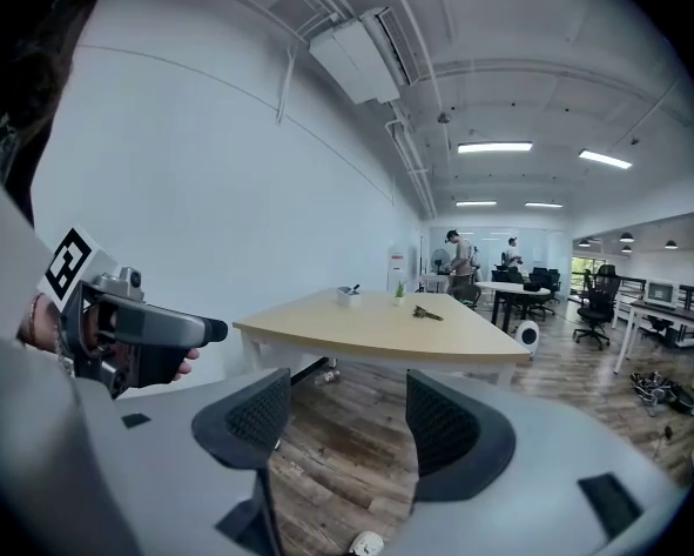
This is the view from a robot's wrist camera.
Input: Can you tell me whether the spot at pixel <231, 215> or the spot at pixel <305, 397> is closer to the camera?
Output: spot at pixel <231, 215>
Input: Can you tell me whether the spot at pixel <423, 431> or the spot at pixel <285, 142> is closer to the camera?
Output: spot at pixel <423, 431>
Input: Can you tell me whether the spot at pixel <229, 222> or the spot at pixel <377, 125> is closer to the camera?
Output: spot at pixel <229, 222>
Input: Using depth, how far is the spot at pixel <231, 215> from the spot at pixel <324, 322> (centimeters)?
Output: 78.8
